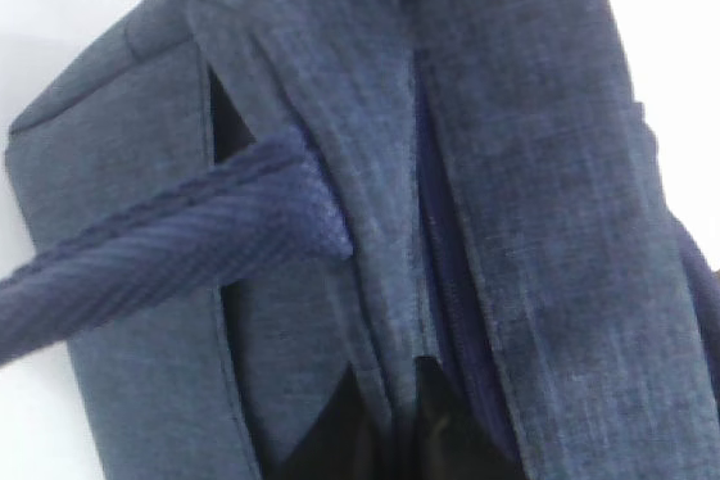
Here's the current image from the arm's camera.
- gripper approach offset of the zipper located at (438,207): 1.0 centimeters.
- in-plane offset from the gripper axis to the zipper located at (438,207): Right by 0.8 centimeters / up by 4.0 centimeters.
